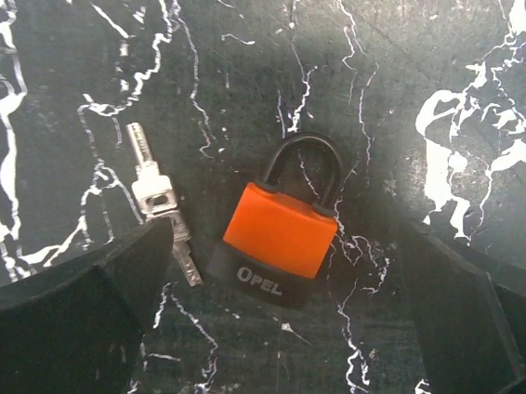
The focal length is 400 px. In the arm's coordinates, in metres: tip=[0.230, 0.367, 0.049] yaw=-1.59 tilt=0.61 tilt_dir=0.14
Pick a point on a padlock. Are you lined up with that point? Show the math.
Padlock: at (270, 250)
Going straight down, the gripper lands at: (287, 215)
Offset right in the picture ≈ -0.007 m
Offset up in the picture ≈ -0.014 m
Picture right, in the arm's axes = (cos(yaw), sin(yaw)) = (cos(-1.59), sin(-1.59)) = (-0.019, -1.000)
Picture up, in the arm's axes = (-sin(yaw), cos(yaw)) = (1.000, -0.019)
Move = offset right × picture right + offset up × picture up = -0.007 × (-0.019, -1.000) + (-0.014) × (1.000, -0.019) = (-0.014, 0.007) m
Goal = tip + move = (0.230, 0.367) + (-0.014, 0.007) = (0.216, 0.374) m
Distance to move = √((-0.014)² + 0.007²) = 0.016 m
Lined up (within 0.02 m)? 0.016 < 0.02, so yes
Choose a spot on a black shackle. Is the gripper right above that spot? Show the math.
Black shackle: at (298, 140)
Going straight down, the gripper lands at: (287, 215)
Offset right in the picture ≈ 0.003 m
Offset up in the picture ≈ 0.027 m
Picture right, in the arm's axes = (cos(yaw), sin(yaw)) = (cos(-1.59), sin(-1.59)) = (-0.019, -1.000)
Picture up, in the arm's axes = (-sin(yaw), cos(yaw)) = (1.000, -0.019)
Move = offset right × picture right + offset up × picture up = 0.003 × (-0.019, -1.000) + 0.027 × (1.000, -0.019) = (0.027, -0.004) m
Goal = tip + move = (0.230, 0.367) + (0.027, -0.004) = (0.257, 0.363) m
Distance to move = √(0.027² + (-0.004)²) = 0.027 m
Lined up (within 0.02 m)? 0.027 ≥ 0.02, so no
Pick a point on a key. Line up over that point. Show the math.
Key: at (153, 190)
Going straight down, the gripper lands at: (287, 215)
Offset right in the picture ≈ -0.061 m
Offset up in the picture ≈ 0.005 m
Picture right, in the arm's axes = (cos(yaw), sin(yaw)) = (cos(-1.59), sin(-1.59)) = (-0.019, -1.000)
Picture up, in the arm's axes = (-sin(yaw), cos(yaw)) = (1.000, -0.019)
Move = offset right × picture right + offset up × picture up = -0.061 × (-0.019, -1.000) + 0.005 × (1.000, -0.019) = (0.006, 0.061) m
Goal = tip + move = (0.230, 0.367) + (0.006, 0.061) = (0.236, 0.428) m
Distance to move = √(0.006² + 0.061²) = 0.061 m
Already lined up (within 0.02 m)? 0.061 ≥ 0.02, so no
